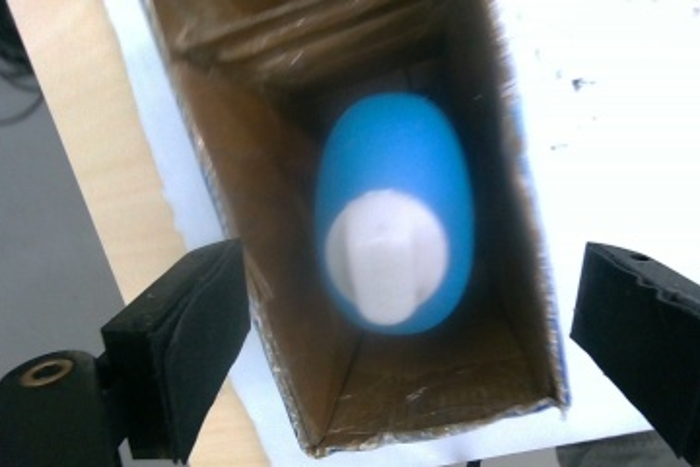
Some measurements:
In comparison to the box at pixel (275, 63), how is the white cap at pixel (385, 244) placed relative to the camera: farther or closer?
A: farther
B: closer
B: closer
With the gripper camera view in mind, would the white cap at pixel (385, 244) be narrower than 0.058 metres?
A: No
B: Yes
B: Yes
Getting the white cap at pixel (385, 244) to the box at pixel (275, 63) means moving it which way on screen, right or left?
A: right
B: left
B: left
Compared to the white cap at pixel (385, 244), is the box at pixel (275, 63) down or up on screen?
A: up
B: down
A: up
